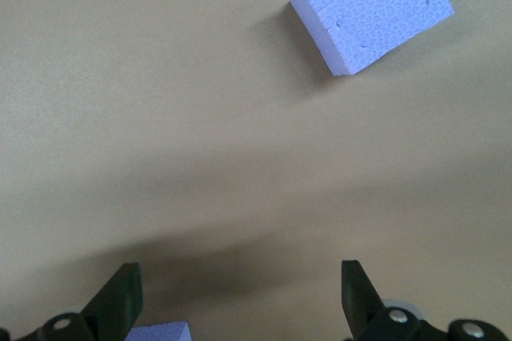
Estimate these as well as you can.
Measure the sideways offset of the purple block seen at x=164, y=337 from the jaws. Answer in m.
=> 0.064 m to the left to line up with the purple block seen at x=164, y=337.
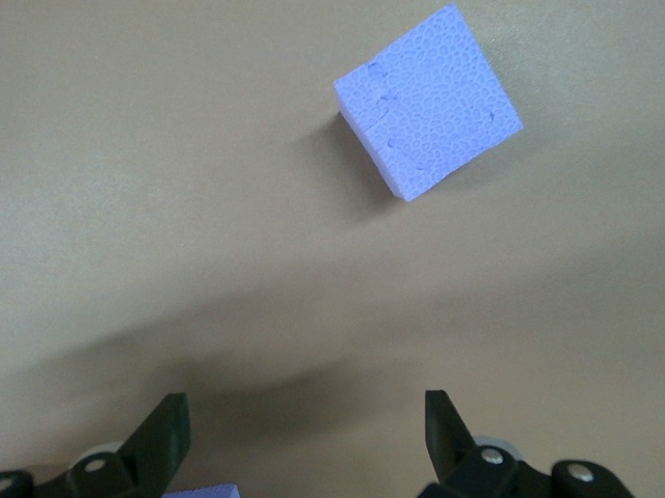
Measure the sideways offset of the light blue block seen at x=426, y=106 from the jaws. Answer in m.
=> 0.048 m to the right to line up with the light blue block seen at x=426, y=106.
